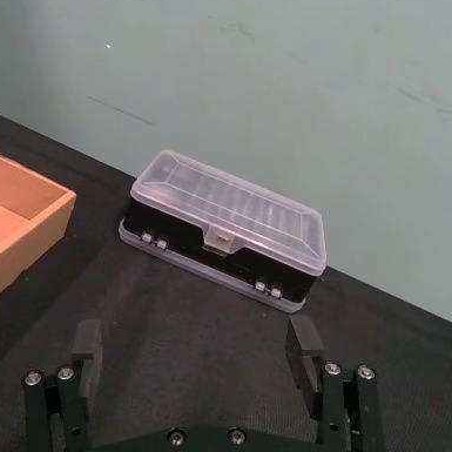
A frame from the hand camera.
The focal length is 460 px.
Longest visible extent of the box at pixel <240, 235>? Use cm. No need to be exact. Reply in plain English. Maybe 15 centimeters.
